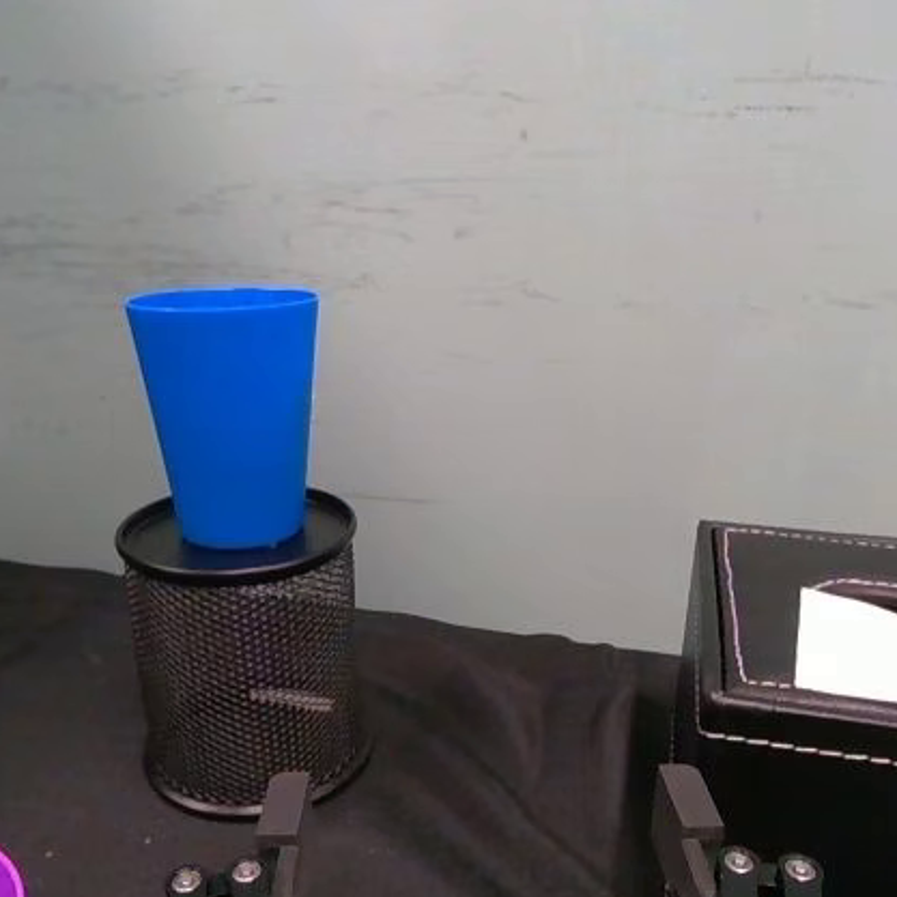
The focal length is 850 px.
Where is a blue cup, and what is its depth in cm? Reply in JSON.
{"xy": [224, 353], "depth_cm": 25.6}
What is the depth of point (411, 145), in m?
0.64
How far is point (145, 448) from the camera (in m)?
0.80
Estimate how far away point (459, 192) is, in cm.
64.6
